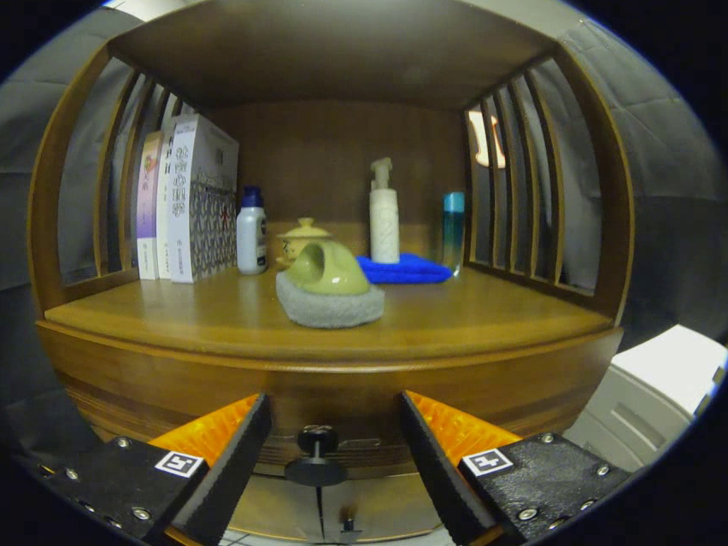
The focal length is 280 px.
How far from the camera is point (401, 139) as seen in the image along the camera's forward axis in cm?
46.9

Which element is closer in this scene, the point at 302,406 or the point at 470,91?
the point at 302,406

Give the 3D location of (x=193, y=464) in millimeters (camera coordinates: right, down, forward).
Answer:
(-52, 71, 56)

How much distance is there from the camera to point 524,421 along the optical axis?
0.168 metres

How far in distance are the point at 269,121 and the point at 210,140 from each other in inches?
7.00

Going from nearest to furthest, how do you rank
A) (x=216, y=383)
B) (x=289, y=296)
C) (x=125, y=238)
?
(x=216, y=383) → (x=289, y=296) → (x=125, y=238)

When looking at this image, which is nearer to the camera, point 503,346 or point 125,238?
point 503,346

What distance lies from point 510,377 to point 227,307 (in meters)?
0.230

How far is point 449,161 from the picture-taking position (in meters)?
0.486

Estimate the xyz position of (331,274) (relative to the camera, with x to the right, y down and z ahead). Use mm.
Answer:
(-24, 1, 202)

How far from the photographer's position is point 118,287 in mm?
247

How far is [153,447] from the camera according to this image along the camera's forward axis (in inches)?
2.26

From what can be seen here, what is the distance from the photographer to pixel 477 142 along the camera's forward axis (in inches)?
17.39

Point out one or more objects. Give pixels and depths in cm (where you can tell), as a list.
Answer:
- white appliance (658, 387)
- small dark round drawer knob (316, 442)
- lidded jar (302, 239)
- green scrubber (329, 290): 19.4 cm
- blue cloth (407, 270): 34.3 cm
- white pump bottle (384, 218): 40.5 cm

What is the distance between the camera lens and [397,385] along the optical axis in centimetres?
14.9

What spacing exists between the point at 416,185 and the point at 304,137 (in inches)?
9.04

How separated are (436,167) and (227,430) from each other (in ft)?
1.762

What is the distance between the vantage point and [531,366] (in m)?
0.161
